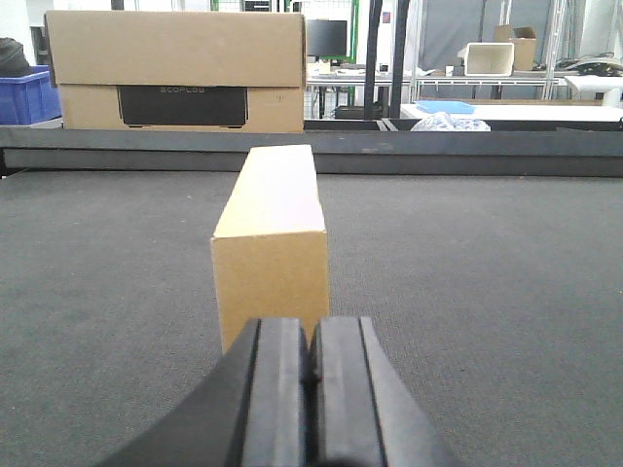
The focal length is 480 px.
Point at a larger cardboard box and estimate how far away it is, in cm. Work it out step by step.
Location: (176, 68)
Opposite edges: (52, 68), (305, 73)
Size in pixels = sqrt((305 - 52)**2 + (73 - 68)**2) = 253 px
Physical size ~ 46.4 cm
Depth = focal length * physical size / size in pixels = 480 * 46.4 / 253 = 88.0 cm
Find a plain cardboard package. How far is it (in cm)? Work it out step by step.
Location: (273, 239)
Opposite edges: (211, 252), (327, 238)
Size in pixels = sqrt((327 - 211)**2 + (252 - 238)**2) = 117 px
Physical size ~ 5.2 cm
Depth = focal length * physical size / size in pixels = 480 * 5.2 / 117 = 21.3 cm
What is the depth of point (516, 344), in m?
0.400
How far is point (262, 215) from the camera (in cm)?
23.9
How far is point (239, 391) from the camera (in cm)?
8.7
